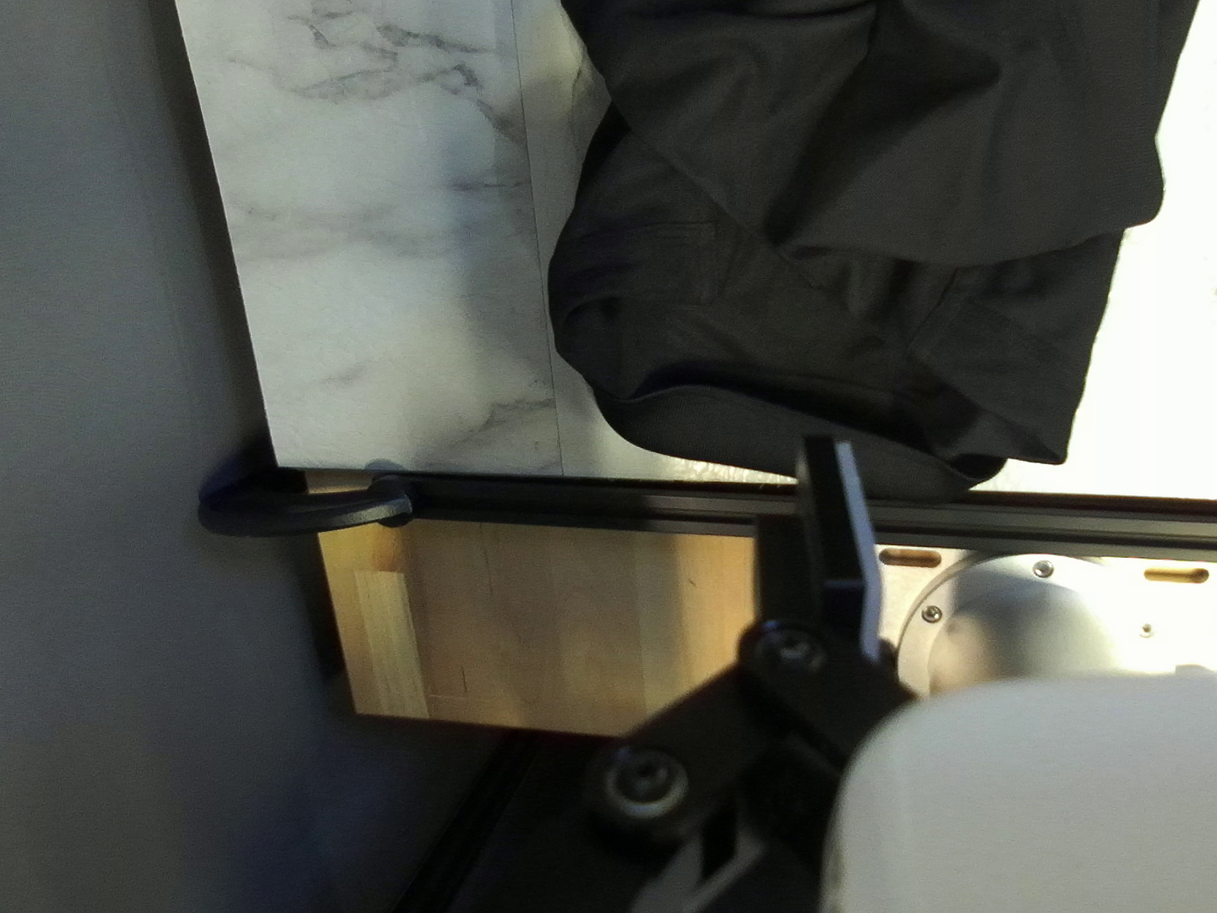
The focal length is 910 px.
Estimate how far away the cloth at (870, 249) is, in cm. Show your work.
Physical span ~ 21.4 cm
Opposite edges: (556, 249), (1117, 249)
Span in the image = 1117 - 556 = 561 px
Distance = focal length * physical span / span in the image = 910 * 21.4 / 561 = 34.7 cm
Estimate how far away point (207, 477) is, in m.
0.47
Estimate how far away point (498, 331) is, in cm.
43.0
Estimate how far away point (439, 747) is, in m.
0.73
